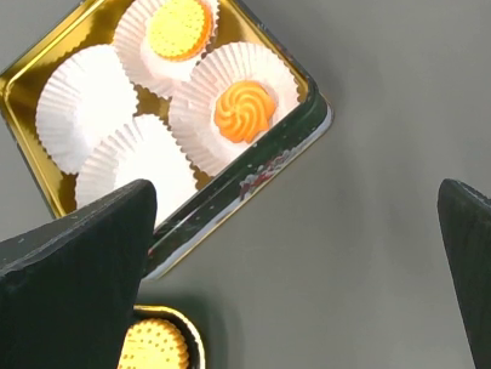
<question>In this photo, with respect to the orange cookie seen at (153, 361), does the orange swirl seen at (244, 112) appear left or right?</question>
<answer>right</answer>
<question>If someone slid the orange cookie seen at (153, 361) over to the orange swirl seen at (244, 112), would it travel up or down in the frame?</question>
<answer>up</answer>
